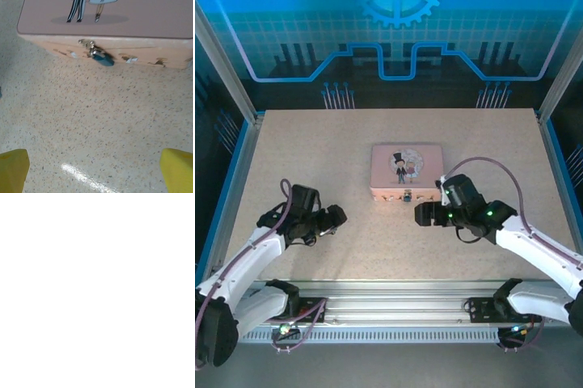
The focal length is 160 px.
Does the padlock at column 101, row 57 lie closer than 90 mm to the tips of the claw? Answer: No
